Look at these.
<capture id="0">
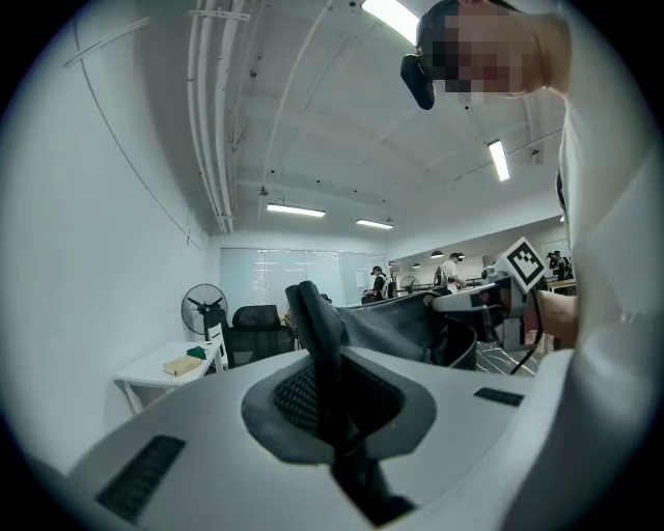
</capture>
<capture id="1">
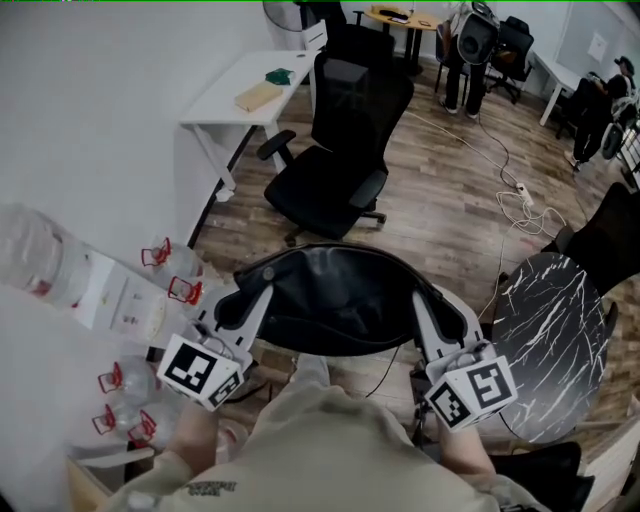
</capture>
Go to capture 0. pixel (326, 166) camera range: 3.18 metres
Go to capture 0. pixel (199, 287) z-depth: 2.04 metres
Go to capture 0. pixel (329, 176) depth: 3.53 metres
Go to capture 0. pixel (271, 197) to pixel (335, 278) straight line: 2.93 metres
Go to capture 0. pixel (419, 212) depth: 4.95 metres
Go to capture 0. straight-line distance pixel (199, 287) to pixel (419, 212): 6.37 metres
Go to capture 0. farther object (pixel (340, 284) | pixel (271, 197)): Pixel (340, 284)
